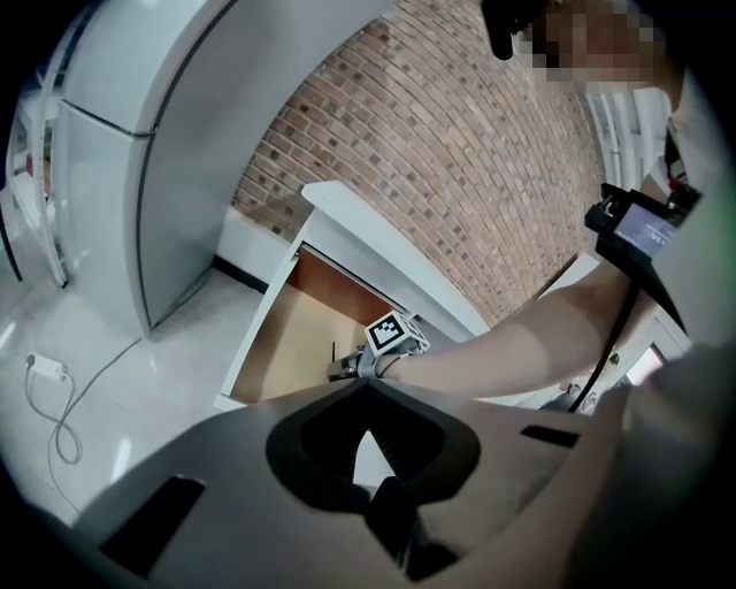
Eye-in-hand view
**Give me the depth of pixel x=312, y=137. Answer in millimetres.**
565 millimetres.

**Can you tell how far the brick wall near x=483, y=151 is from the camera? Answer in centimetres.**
61.8 centimetres.

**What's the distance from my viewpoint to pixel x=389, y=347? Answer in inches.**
9.8 inches.

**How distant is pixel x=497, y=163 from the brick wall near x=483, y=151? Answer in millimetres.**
111 millimetres.

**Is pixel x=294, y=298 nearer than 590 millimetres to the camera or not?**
Yes.

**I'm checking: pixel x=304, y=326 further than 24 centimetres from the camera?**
Yes.

